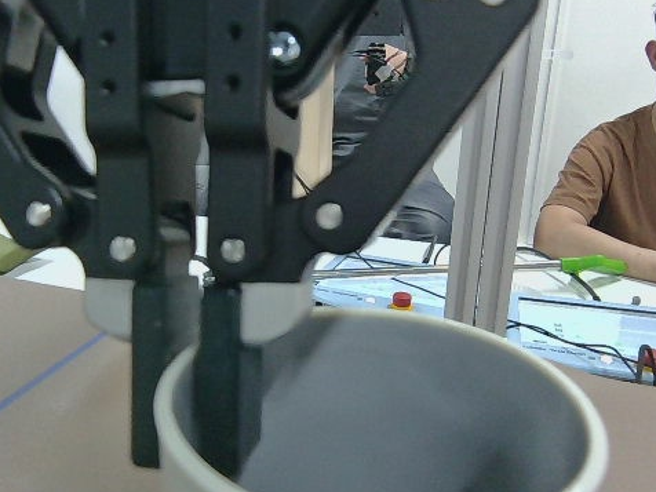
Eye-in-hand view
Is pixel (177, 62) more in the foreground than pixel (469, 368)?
yes

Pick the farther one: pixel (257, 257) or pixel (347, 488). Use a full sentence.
Of pixel (257, 257) and pixel (347, 488), the one with the larger depth is pixel (347, 488).

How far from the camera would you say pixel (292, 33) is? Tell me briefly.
Pixel (292, 33) lies at roughly 0.115 m from the camera.

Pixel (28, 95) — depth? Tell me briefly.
By my estimate, pixel (28, 95) is 0.134 m from the camera.

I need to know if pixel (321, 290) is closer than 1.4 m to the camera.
yes

